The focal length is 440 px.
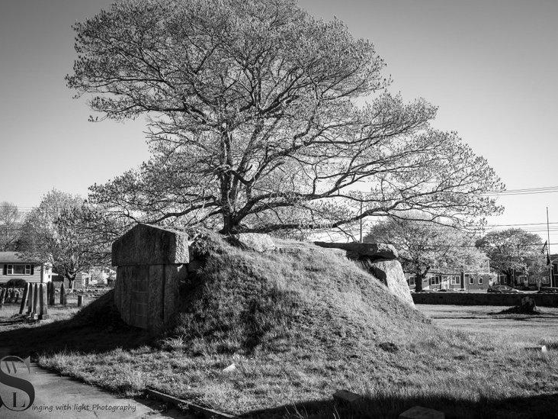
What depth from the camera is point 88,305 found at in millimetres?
13070

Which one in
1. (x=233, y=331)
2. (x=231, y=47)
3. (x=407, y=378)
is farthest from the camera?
(x=231, y=47)

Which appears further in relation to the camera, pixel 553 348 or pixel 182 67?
pixel 182 67

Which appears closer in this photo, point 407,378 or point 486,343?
point 407,378

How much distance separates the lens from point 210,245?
10.8m

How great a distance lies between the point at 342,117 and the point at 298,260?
682 centimetres

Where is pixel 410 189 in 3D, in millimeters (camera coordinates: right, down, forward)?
(4663, -702, 15741)

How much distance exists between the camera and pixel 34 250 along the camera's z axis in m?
40.1

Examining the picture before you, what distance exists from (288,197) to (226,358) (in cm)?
853

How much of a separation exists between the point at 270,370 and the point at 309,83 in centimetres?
1186

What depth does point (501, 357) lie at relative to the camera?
7743 millimetres

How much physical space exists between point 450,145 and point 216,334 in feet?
36.0

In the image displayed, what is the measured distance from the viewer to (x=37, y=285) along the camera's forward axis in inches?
614

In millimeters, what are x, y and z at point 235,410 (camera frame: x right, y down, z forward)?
(-511, 2389, 5285)

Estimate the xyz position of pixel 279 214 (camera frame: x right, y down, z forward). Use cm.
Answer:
(2, 21, 1775)

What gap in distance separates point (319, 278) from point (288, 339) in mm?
2821

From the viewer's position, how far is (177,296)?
10.0m

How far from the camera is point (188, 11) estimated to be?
48.1 ft

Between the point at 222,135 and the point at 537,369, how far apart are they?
1165cm

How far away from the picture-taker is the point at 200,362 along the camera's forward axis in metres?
7.46

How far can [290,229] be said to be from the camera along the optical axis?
16.3 m

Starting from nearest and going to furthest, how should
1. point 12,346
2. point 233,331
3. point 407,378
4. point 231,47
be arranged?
point 407,378
point 233,331
point 12,346
point 231,47

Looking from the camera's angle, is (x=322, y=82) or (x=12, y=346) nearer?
(x=12, y=346)
